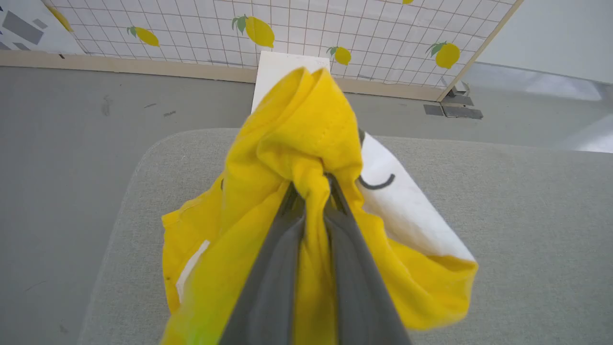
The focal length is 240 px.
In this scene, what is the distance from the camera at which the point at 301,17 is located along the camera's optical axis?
0.635 m

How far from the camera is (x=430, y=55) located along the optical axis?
2.401 ft

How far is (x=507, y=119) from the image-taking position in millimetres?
938

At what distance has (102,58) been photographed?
2.461 feet

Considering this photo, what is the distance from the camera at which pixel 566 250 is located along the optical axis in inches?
11.36

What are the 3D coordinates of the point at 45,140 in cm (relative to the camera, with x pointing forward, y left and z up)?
(67.5, 79.4, 7.0)

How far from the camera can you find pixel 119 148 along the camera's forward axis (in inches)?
27.19

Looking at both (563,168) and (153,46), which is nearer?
(563,168)

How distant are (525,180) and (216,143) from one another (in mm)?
462

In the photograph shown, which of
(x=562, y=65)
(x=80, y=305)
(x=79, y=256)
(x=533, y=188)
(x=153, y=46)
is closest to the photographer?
(x=533, y=188)

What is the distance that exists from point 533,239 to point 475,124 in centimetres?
75.1

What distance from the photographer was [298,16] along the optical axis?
0.630 m

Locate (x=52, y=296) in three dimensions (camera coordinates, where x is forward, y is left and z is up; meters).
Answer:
(0.503, 0.589, -0.309)

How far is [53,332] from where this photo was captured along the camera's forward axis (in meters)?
0.471

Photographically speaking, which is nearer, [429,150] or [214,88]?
[429,150]

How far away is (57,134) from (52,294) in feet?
1.547

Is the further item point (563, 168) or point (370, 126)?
point (370, 126)

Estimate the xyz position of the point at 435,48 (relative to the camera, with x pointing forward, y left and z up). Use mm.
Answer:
(708, -397, 353)

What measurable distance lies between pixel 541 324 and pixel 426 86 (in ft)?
2.552

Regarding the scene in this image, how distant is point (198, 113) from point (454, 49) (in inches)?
32.89

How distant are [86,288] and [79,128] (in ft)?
1.607

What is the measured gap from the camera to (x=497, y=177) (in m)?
0.340

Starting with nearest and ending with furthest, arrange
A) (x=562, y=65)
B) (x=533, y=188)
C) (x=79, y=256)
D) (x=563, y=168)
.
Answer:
(x=533, y=188) < (x=563, y=168) < (x=79, y=256) < (x=562, y=65)
